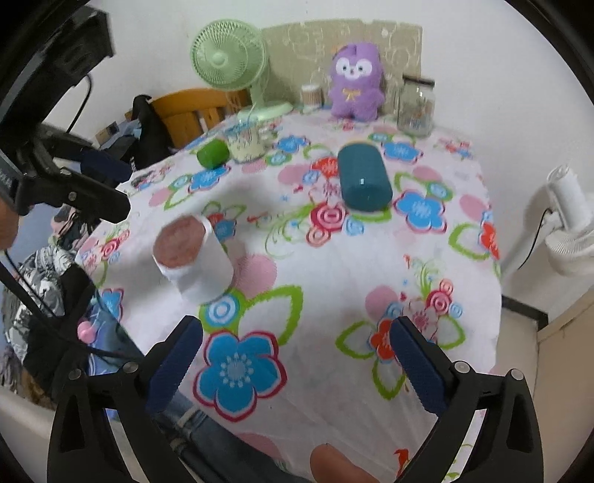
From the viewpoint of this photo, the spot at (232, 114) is seventy centimetres away.
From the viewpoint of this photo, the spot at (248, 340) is twenty centimetres away.
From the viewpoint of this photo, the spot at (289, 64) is fifty-two centimetres away.
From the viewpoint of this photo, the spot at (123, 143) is seventy-seven centimetres away.
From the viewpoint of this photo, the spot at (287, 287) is twenty-three centimetres away.
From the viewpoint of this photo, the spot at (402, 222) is twenty-six centimetres away.
